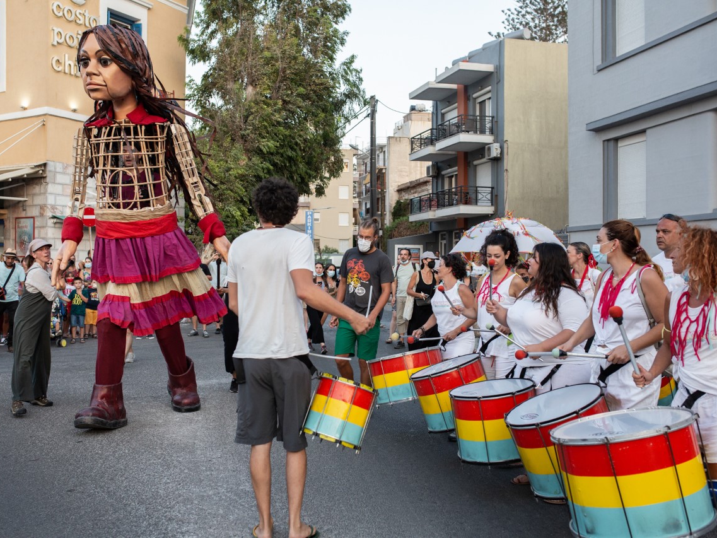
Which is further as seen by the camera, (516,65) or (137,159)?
(516,65)

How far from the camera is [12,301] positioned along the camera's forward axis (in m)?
12.3

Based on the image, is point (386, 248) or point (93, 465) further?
point (386, 248)

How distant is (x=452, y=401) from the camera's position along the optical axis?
173 inches

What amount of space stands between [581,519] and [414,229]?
114ft

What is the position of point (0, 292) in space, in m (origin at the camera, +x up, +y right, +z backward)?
(-0.41, -6.32, -12.25)

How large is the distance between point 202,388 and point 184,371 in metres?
1.50

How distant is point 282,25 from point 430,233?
13495 mm

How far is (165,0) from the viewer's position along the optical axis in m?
20.4

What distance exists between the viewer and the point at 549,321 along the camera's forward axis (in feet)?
16.2

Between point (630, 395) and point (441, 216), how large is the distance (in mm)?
25420

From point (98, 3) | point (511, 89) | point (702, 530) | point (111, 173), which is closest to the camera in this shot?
point (702, 530)

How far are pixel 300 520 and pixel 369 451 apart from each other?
1.73 meters

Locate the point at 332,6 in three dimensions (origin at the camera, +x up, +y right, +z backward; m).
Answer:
(9.00, -0.91, -23.99)

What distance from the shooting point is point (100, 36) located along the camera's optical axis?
5.49 meters

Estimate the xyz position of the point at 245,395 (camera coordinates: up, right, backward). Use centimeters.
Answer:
(-68, -61, -378)

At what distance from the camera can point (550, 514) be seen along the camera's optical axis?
4171 mm

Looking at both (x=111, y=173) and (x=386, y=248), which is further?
(x=386, y=248)

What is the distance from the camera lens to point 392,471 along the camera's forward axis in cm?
499

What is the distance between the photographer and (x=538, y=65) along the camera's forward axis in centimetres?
2746

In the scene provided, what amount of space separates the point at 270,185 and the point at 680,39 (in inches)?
471

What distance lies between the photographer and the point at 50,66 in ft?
56.2

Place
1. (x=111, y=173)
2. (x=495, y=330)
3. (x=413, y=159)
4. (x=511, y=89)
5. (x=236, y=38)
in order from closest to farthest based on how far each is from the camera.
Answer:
(x=495, y=330)
(x=111, y=173)
(x=236, y=38)
(x=511, y=89)
(x=413, y=159)
